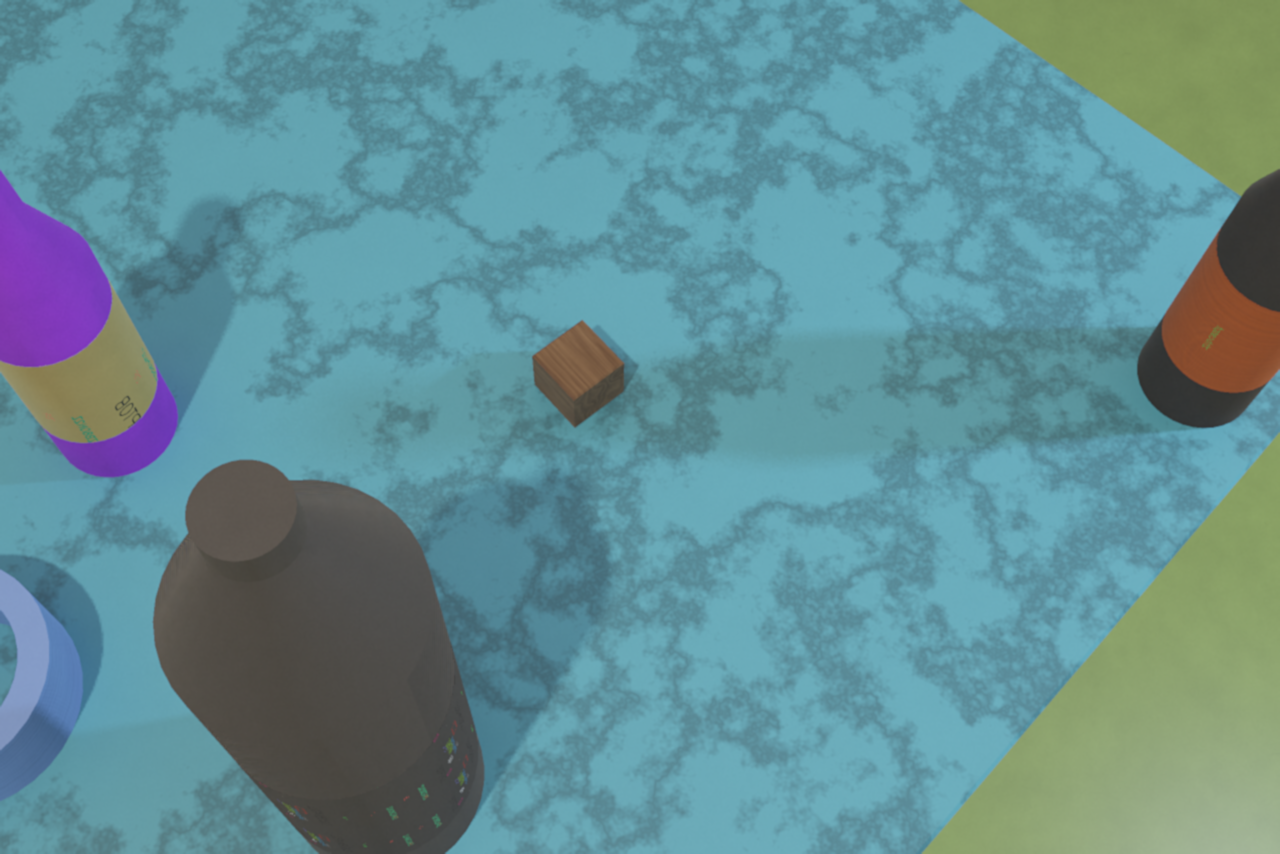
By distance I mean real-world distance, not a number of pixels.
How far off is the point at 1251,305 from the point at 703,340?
0.265 meters

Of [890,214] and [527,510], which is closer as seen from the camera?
[527,510]

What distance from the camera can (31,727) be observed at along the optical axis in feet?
2.165

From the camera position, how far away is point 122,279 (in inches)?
31.71

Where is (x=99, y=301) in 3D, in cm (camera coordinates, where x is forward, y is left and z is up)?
(65.2, 23.0, 5.3)

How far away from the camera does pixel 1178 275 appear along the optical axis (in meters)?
0.820

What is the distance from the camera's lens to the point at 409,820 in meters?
0.597

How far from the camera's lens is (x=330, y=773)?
50.4 cm

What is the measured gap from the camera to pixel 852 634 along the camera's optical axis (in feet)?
2.389

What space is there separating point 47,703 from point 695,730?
28.7 cm

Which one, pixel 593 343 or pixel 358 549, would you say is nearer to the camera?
pixel 358 549

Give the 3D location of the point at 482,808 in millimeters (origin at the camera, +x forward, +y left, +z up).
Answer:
(689, 71, -171)

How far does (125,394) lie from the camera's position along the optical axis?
0.703 metres

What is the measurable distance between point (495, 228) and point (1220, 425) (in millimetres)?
391

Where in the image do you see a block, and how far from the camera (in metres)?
(578, 373), 0.750 metres

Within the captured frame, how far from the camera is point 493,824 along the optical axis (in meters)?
0.686

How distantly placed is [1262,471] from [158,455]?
48.89 inches
